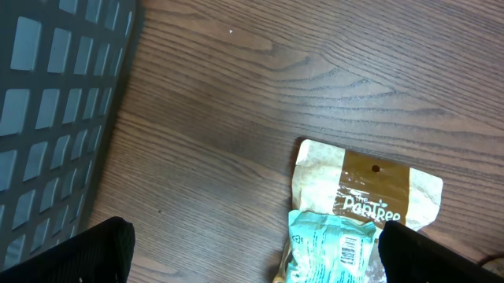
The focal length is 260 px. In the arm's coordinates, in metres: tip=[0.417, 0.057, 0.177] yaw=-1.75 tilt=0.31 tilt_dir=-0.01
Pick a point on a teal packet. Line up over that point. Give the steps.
Teal packet: pixel (331, 242)
Where the gripper would land: (261, 148)
Error right in the picture ≈ 0.068 m
Error up in the picture ≈ -0.079 m
Picture right, in the arm's axes = (cos(yaw), sin(yaw)) = (cos(-1.75), sin(-1.75)) = (-0.178, -0.984)
Picture up, in the arm's axes = (-sin(yaw), cos(yaw)) = (0.984, -0.178)
Move = error right × picture right + error up × picture up = 0.068 × (-0.178, -0.984) + (-0.079) × (0.984, -0.178) = (-0.090, -0.053) m
Goal = tip + move = (0.417, 0.057) + (-0.090, -0.053) = (0.327, 0.004) m
Distance to move = √((-0.090)² + (-0.053)²) = 0.104 m
Lined up to begin with (within 0.02 m)? 0.104 ≥ 0.02, so no
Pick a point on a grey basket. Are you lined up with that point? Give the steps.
Grey basket: pixel (65, 50)
Where the gripper would land: (261, 148)
Error right in the picture ≈ -0.117 m
Error up in the picture ≈ 0.077 m
Picture right, in the arm's axes = (cos(yaw), sin(yaw)) = (cos(-1.75), sin(-1.75)) = (-0.178, -0.984)
Picture up, in the arm's axes = (-sin(yaw), cos(yaw)) = (0.984, -0.178)
Move = error right × picture right + error up × picture up = -0.117 × (-0.178, -0.984) + 0.077 × (0.984, -0.178) = (0.097, 0.101) m
Goal = tip + move = (0.417, 0.057) + (0.097, 0.101) = (0.514, 0.158) m
Distance to move = √(0.097² + 0.101²) = 0.140 m
Lined up (within 0.02 m)? 0.140 ≥ 0.02, so no
